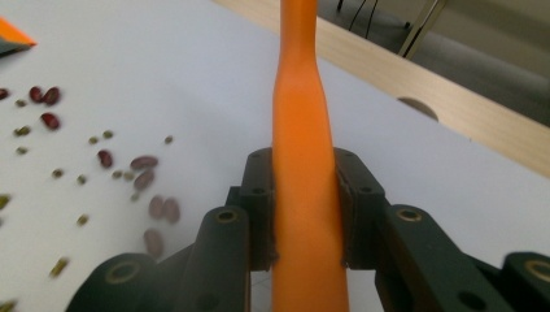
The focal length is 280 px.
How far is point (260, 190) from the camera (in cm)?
7.8
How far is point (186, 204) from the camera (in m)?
0.17
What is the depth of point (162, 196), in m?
0.17
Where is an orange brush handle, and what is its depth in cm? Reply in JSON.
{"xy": [310, 286], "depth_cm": 7.4}
